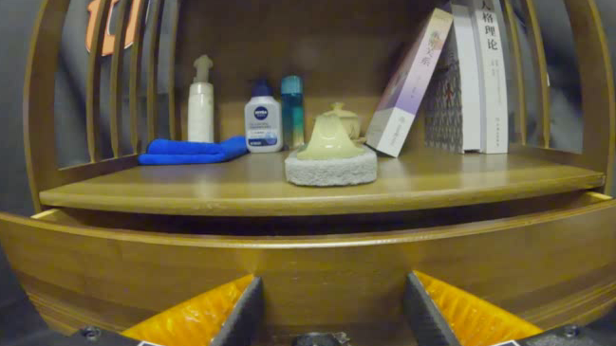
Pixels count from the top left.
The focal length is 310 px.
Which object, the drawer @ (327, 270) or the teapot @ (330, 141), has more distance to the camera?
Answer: The teapot
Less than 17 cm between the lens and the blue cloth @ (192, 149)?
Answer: No
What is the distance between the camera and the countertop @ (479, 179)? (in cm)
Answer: Roughly 21.1 cm
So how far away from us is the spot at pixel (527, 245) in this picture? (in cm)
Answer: Roughly 14.0 cm
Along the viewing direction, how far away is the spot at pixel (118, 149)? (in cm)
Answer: Roughly 35.6 cm
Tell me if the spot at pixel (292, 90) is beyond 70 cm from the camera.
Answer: No
